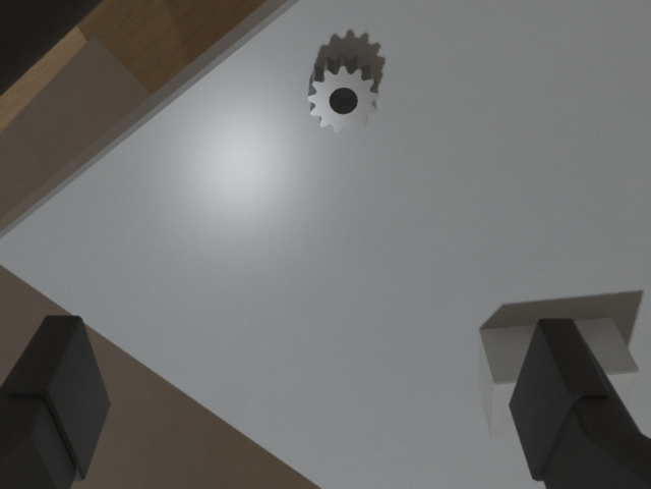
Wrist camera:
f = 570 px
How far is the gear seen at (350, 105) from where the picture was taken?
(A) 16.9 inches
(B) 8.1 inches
B
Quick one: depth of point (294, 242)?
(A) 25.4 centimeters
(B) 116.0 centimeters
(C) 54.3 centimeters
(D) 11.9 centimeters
A
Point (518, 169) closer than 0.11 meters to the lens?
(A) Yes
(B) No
B
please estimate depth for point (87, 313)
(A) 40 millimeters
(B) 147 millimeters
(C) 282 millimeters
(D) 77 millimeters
C
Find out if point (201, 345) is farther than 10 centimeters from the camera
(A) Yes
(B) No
A
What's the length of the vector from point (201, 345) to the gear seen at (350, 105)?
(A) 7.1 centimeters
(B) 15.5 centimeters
B
